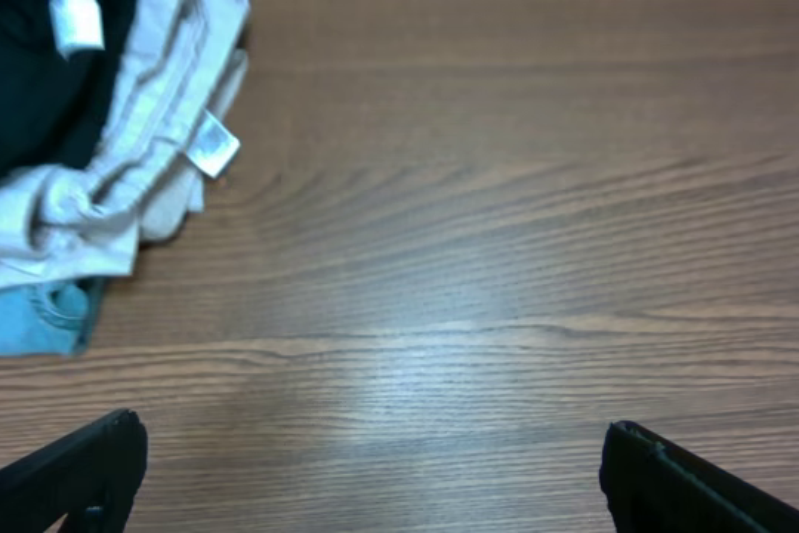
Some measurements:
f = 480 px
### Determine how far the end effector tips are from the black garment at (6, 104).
27.5 cm

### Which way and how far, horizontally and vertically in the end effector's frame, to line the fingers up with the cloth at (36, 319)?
19.2 cm left, then 7.2 cm down

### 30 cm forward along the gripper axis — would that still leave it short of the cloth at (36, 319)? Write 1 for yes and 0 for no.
0

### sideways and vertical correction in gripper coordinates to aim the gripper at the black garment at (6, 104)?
19.4 cm left, then 3.9 cm up

